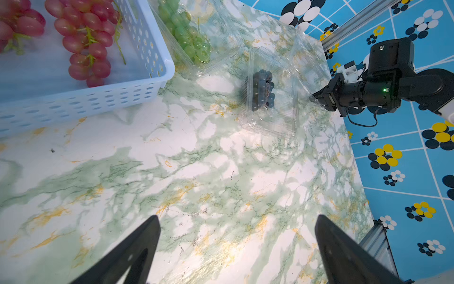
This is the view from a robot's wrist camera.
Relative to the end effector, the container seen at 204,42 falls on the left.
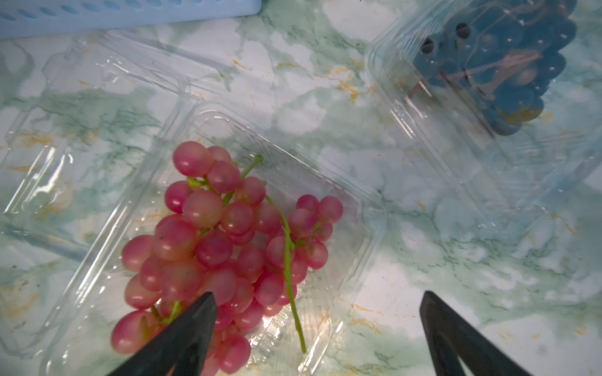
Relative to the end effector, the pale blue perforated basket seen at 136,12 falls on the left.
